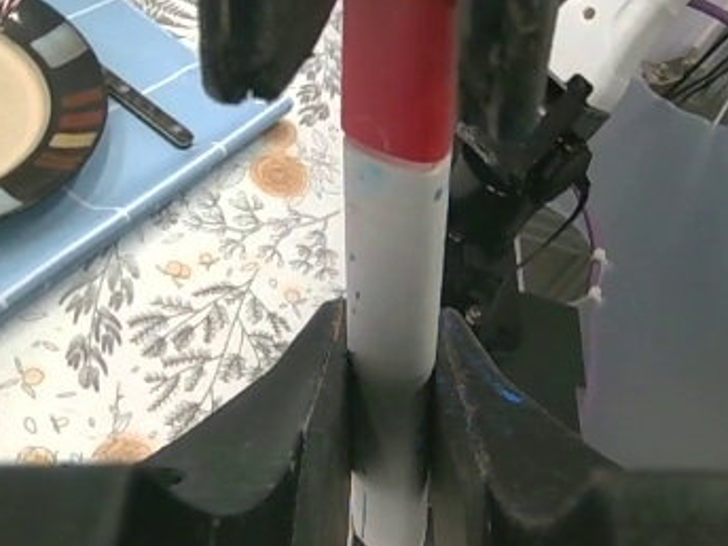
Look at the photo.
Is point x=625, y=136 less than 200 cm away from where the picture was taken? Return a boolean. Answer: true
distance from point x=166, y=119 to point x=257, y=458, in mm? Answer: approx. 482 mm
